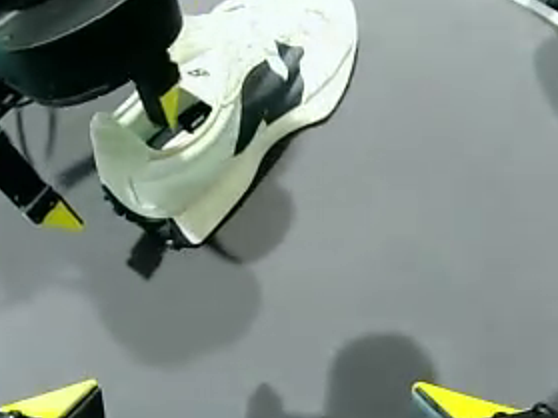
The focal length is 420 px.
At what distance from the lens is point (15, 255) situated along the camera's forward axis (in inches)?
14.16

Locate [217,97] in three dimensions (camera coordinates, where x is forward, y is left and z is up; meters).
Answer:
(0.282, 0.042, 0.077)

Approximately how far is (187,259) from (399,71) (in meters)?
0.261

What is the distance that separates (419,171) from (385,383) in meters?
0.169

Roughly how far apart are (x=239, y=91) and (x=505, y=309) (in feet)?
0.805

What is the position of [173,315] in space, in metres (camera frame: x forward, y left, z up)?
(0.309, 0.081, -0.080)

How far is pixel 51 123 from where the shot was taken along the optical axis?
1.419ft

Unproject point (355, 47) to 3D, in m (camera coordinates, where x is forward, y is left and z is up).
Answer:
(0.368, -0.070, 0.151)

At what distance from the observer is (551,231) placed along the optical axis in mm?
290

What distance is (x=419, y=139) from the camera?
0.345 m

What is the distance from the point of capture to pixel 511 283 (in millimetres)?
278

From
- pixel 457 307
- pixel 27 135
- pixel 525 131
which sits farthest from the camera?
pixel 27 135

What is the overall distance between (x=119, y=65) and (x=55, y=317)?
0.280 metres

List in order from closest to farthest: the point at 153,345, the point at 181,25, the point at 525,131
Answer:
1. the point at 181,25
2. the point at 153,345
3. the point at 525,131

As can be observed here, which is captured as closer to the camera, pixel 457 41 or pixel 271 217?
pixel 271 217

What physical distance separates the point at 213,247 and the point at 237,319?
62mm

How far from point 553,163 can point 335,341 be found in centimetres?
24.5

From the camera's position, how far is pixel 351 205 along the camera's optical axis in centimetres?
32.7

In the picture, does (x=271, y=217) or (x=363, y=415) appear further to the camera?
(x=271, y=217)

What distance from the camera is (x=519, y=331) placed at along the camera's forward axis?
261 mm

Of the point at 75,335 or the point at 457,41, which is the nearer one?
the point at 75,335

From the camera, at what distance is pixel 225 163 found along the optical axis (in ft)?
0.998

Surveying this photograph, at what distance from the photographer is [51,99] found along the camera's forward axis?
0.128 m
